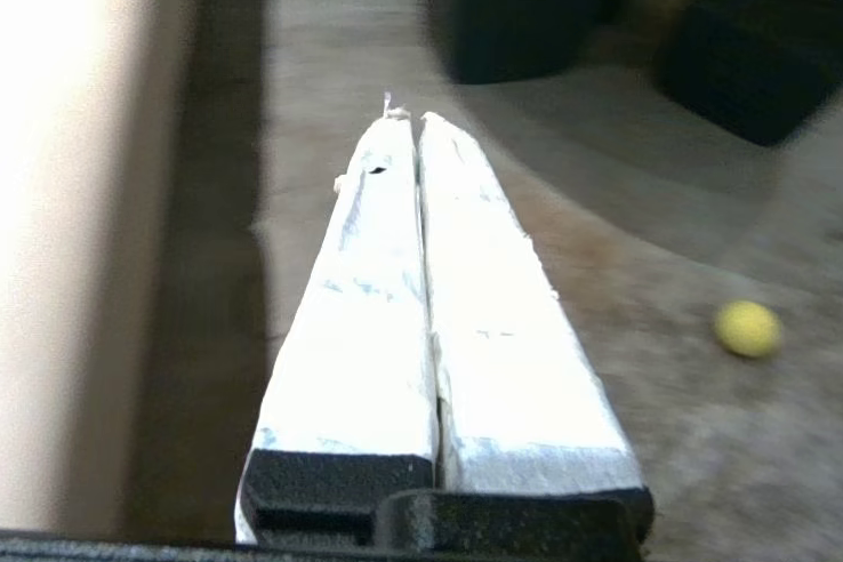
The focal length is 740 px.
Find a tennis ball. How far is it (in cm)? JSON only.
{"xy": [748, 327], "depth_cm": 89.0}
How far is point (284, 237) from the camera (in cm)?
98.0
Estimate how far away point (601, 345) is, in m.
0.91
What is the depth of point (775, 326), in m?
0.90
